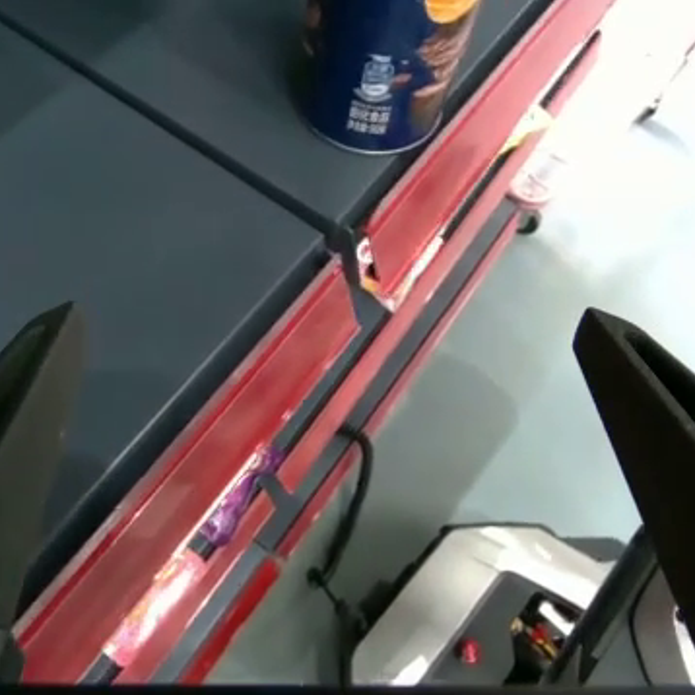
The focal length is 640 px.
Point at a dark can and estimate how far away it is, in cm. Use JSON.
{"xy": [385, 41], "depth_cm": 23.5}
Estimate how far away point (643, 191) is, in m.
1.577
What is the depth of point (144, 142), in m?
0.275
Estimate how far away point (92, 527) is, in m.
0.209
